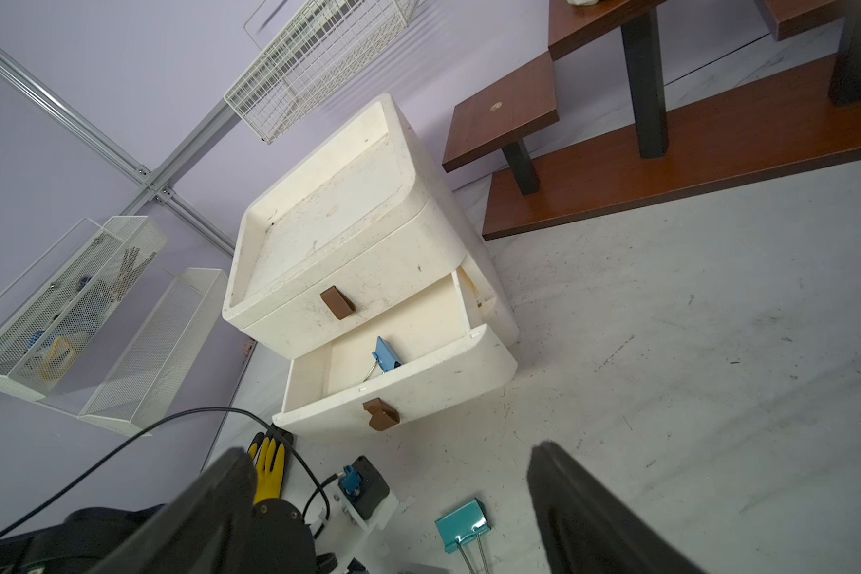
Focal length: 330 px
Input: What's the spacing between the jaw tips and the small brown tab handle at column 385, row 416 (centimetres)?
Output: Something like 24.9 cm.
Input: Left/right offset of the bottom drawer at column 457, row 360 with respect to the end effector (centimetres)?
Output: About 6.0 cm to the right, I think.
Input: Determine if the end effector, advanced 9 cm along its pointing direction, would still be short of the bottom drawer.
Output: Yes.
